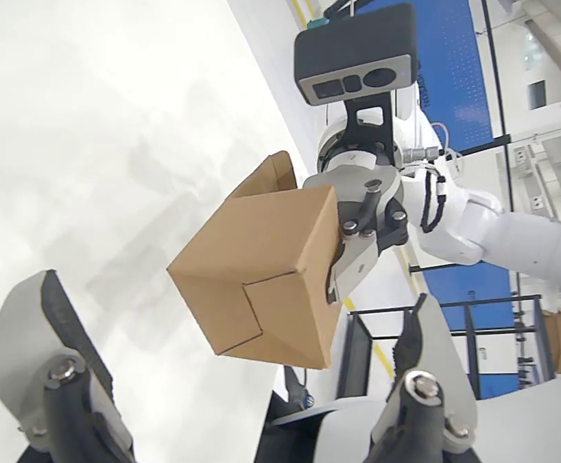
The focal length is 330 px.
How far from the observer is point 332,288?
0.19m

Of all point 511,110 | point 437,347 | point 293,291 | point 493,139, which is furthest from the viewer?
point 511,110

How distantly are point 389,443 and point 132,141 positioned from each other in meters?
0.34

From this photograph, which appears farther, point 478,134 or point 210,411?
point 478,134

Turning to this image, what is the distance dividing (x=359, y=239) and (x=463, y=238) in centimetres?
32.1

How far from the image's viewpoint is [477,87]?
8.941 feet

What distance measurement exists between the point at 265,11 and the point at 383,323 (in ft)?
7.79

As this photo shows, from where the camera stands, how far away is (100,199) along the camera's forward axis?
0.933 feet

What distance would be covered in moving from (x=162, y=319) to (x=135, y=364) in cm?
5.2

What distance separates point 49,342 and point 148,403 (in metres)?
0.25

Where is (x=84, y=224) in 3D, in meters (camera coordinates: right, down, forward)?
(-0.164, -0.007, 0.265)

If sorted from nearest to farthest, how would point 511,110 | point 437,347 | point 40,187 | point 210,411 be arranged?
point 437,347
point 40,187
point 210,411
point 511,110

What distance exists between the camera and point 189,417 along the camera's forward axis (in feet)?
1.02

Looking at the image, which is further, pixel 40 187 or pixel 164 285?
pixel 164 285

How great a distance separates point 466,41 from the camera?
8.502 feet

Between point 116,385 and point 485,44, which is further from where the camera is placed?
point 485,44

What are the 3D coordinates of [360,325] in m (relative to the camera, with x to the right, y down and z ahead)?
(0.572, 0.667, 2.328)

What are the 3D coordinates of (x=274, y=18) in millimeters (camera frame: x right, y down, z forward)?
(-43, -1430, 2401)

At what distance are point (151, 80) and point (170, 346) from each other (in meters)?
0.29

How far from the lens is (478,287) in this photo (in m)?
3.42

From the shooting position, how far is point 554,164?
193.86 inches

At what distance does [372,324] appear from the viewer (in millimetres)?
2509

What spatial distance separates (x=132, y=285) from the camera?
0.29m
